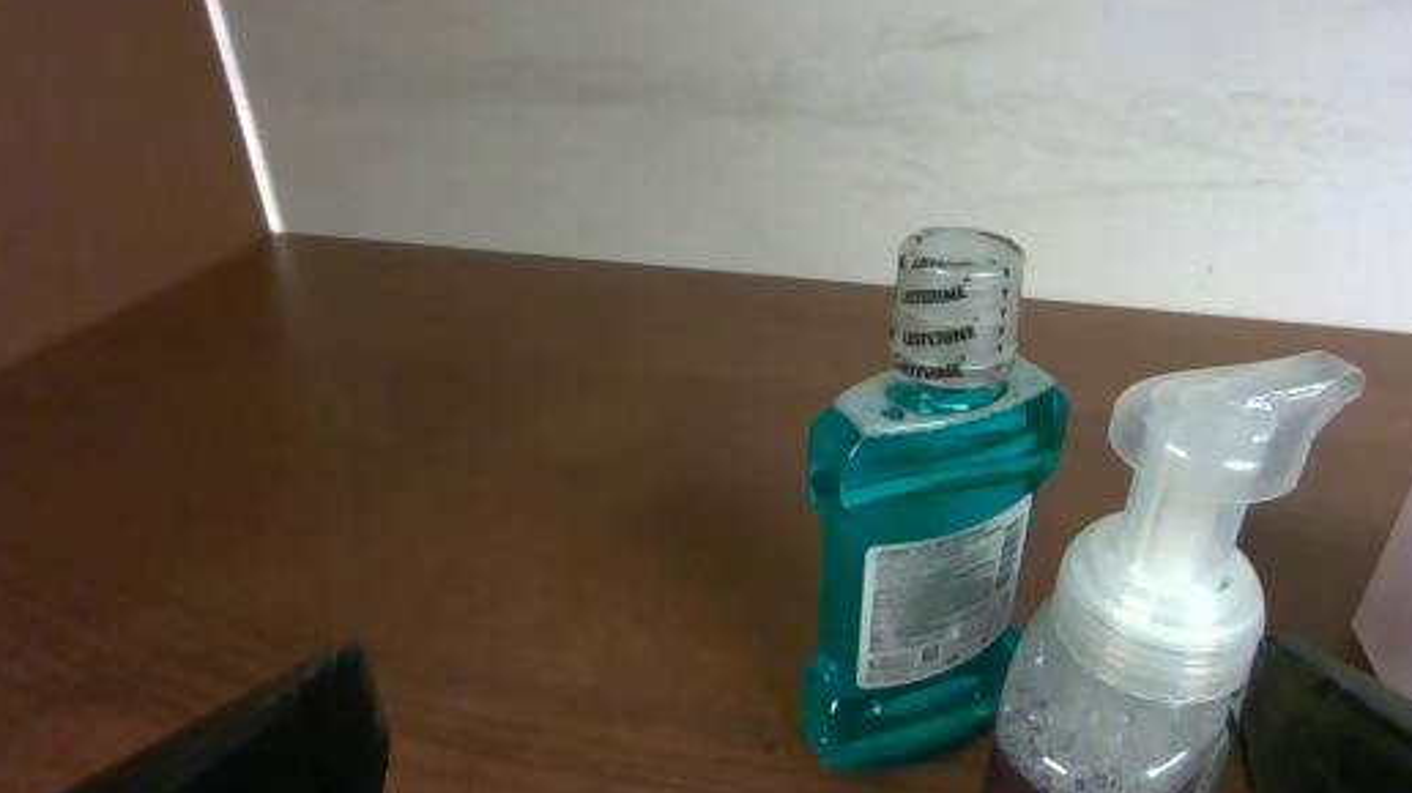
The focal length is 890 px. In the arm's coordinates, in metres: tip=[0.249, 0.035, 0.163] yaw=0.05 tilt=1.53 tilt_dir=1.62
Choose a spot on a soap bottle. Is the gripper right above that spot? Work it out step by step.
Soap bottle: pixel (1147, 674)
Where the gripper would land: below the image
Gap right in the image ≈ 0.066 m
Gap up in the image ≈ 0.057 m
Image right, in the arm's axes = (cos(yaw), sin(yaw)) = (cos(0.05), sin(0.05)) = (0.999, 0.050)
Image up, in the arm's axes = (-sin(yaw), cos(yaw)) = (-0.050, 0.999)
Move = gap right × image right + gap up × image up = 0.066 × (0.999, 0.050) + 0.057 × (-0.050, 0.999) = (0.063, 0.060) m
Goal = tip + move = (0.249, 0.035) + (0.063, 0.060) = (0.312, 0.095) m
Length of the move = √(0.063² + 0.060²) = 0.087 m
Lined up (within 0.02 m)? 0.087 ≥ 0.02, so no
